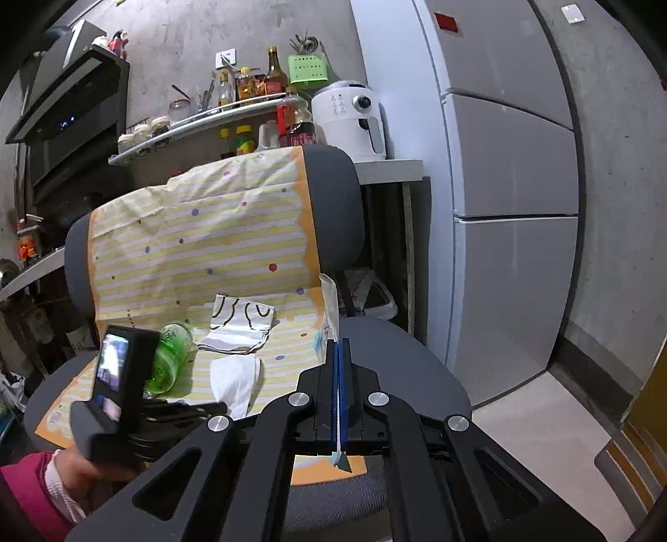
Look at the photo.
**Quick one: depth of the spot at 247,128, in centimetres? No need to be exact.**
76 centimetres

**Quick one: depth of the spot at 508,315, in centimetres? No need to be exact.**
56 centimetres

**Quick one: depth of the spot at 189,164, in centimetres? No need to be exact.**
80 centimetres

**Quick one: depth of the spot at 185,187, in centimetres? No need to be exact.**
43 centimetres

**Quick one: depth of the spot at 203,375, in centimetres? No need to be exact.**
34 centimetres

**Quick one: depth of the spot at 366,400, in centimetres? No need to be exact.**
8 centimetres

